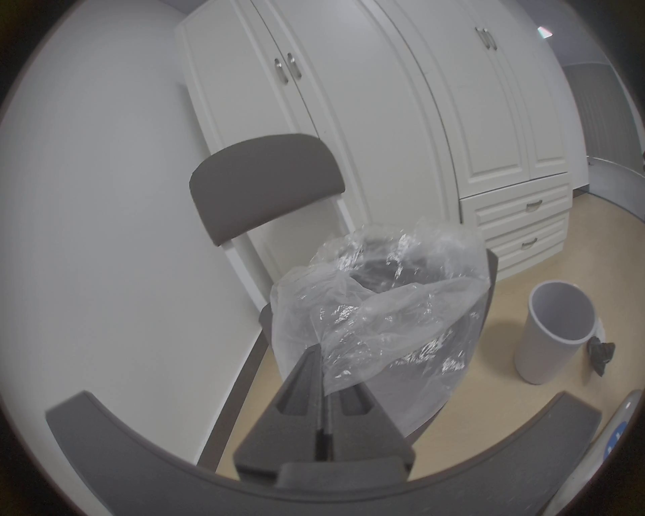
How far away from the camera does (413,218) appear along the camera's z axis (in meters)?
0.553

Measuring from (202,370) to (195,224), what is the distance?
600 millimetres

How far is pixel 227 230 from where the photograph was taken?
0.336 m

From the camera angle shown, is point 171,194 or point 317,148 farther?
point 171,194

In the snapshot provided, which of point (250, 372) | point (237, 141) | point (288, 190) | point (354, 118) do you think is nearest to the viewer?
point (288, 190)

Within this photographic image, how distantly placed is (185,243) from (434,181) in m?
0.953

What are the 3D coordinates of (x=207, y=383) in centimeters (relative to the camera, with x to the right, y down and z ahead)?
(-42.7, 46.5, 48.6)

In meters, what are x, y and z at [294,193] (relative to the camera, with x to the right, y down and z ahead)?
(-0.070, -0.160, 0.410)

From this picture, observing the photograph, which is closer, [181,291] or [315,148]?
[315,148]

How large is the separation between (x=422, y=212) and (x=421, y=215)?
0.034ft

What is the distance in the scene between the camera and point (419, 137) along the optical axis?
435mm

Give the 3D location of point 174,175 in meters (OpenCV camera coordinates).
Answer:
(-0.646, -0.366, 0.574)

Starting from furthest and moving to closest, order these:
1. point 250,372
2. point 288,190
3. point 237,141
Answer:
point 250,372
point 237,141
point 288,190

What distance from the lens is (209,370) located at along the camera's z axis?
519mm

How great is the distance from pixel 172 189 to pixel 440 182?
103.0 cm

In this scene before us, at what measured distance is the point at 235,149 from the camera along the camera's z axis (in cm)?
33.6

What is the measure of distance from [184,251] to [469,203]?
1.083m

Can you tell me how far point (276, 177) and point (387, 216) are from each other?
0.381 m

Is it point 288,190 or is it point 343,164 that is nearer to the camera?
point 288,190

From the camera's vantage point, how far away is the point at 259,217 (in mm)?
369

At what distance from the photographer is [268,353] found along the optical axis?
0.820 m

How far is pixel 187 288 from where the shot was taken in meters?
0.558

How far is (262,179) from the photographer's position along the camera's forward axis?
36.7 cm
